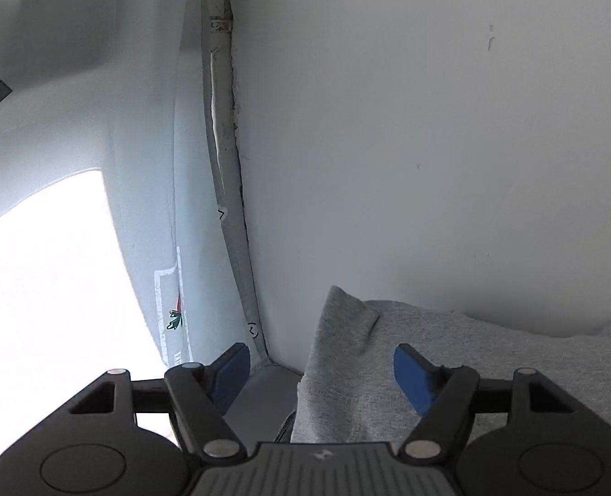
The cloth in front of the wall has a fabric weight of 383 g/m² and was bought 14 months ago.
Q: What's the distance from my viewpoint to pixel [142, 165]? A rough figure will do.
A: 12 inches
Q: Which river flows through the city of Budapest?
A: The Danube flows through Budapest.
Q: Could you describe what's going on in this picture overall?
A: A two-fingered black gripper with blue pads is open in front of a crumpled grey cloth, which lies by a plain pale wall. On the left, a pale sheet-like surface has a very bright white area and a small red and green design. Nothing appears to be held in the gripper.
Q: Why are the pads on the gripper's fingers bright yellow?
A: They're blue, not yellow.
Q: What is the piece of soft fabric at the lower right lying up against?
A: The plain pale wall.
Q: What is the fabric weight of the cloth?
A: The cloth has a fabric weight of 383 g/m².
